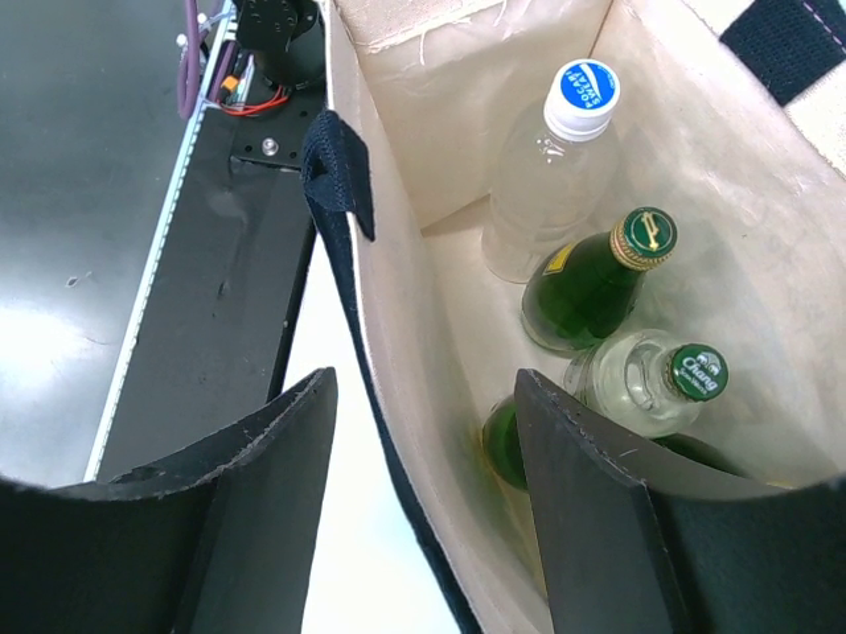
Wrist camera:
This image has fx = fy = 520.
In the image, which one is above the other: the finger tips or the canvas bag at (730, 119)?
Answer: In the image, the canvas bag at (730, 119) is above the finger tips.
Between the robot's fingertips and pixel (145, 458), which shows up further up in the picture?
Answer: The robot's fingertips are further up in the picture.
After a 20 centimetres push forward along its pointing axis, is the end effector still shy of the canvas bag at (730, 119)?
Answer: No.
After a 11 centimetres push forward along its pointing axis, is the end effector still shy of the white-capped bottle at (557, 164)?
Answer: Yes.
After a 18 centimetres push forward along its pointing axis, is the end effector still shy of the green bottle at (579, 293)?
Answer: No.
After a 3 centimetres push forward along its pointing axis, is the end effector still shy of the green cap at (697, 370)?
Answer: Yes.
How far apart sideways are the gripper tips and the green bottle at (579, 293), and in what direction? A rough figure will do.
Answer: About 9 centimetres to the right, I think.
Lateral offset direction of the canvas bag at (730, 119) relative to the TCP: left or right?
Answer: The answer is right.
